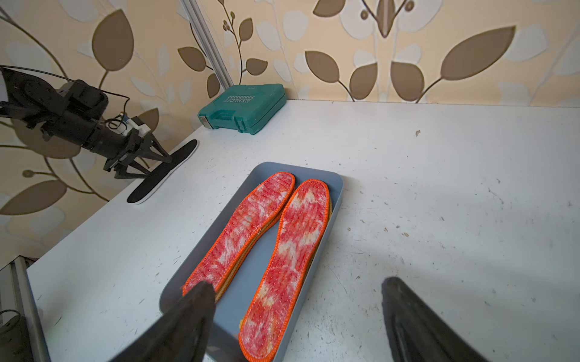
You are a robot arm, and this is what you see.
The distance between the lens and the orange-edged insole at [307, 210] is 32.1 cm.
